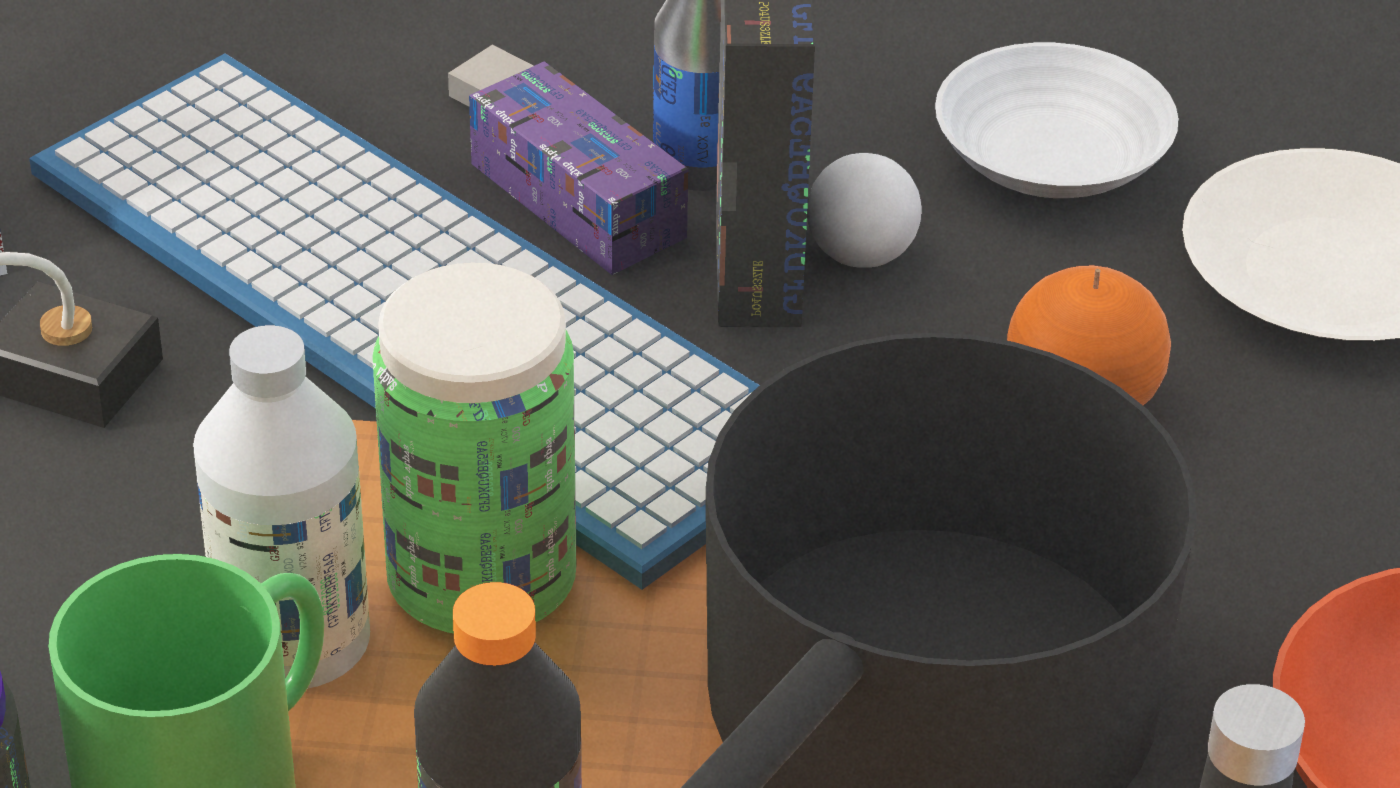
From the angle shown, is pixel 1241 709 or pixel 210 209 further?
pixel 210 209

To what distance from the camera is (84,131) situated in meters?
1.676

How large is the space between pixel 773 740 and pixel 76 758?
0.280m

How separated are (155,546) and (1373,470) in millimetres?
562

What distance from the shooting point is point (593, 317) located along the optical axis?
156.5 centimetres

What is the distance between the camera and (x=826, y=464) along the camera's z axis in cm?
143.5

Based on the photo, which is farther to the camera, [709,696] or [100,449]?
[100,449]

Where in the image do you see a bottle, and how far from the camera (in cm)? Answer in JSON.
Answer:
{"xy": [497, 703], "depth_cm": 120.0}

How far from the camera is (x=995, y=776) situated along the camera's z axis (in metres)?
1.302

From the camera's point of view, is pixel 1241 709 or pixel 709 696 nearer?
pixel 1241 709

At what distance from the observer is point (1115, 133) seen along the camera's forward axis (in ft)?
5.597

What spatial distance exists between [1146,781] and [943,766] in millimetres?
118

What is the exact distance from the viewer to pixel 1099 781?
133.7 cm

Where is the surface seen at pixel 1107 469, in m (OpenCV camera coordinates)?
(0.175, 0.032, 1.406)

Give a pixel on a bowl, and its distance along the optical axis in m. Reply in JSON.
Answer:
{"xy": [1056, 118], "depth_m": 1.719}

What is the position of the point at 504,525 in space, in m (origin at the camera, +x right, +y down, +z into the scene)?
(-0.082, 0.055, 1.377)

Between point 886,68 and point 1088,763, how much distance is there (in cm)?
54.6

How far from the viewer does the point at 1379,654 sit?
139.6 centimetres

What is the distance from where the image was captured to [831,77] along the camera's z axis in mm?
1751
